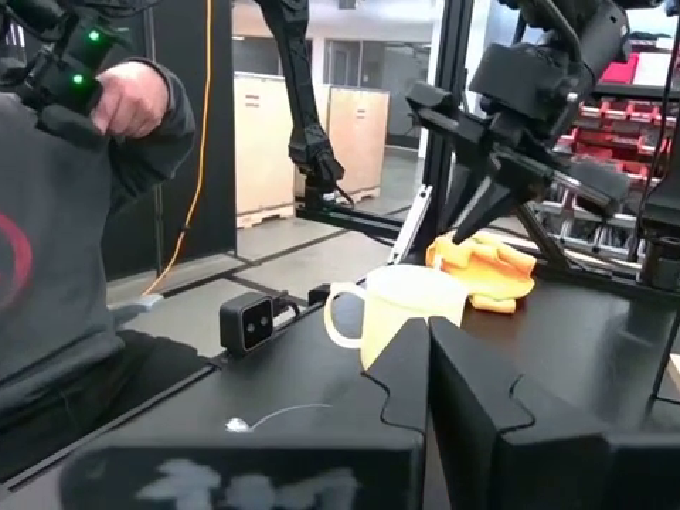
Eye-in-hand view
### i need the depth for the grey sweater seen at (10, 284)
0.61 m

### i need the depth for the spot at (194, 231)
2.93 m

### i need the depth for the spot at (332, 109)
3.66 m

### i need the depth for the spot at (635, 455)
0.03 m

